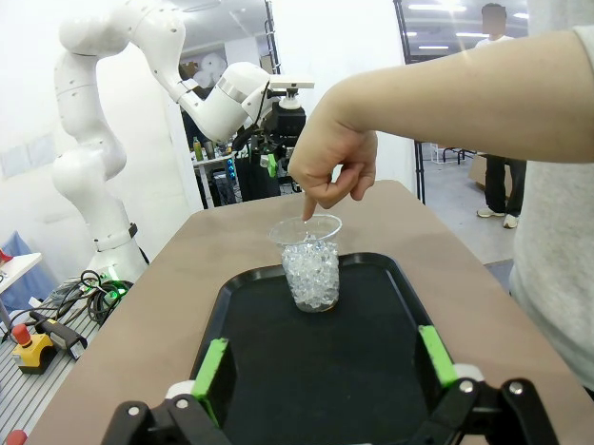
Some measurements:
Let me know the depth of pixel 565,322. (Unit: cm) No need to be exact.
Answer: 29 cm.
What's the z-distance of the red emergency-stop button at 26,338 from the camera in cm? No need to be exact.
Answer: 53 cm.
Need depth of pixel 291,279 from the camera. (Unit: cm) No need to be exact.
Answer: 41 cm.
How far is pixel 282,110 from me, looking through this camera in cm? No need to be exact.
Answer: 57 cm.
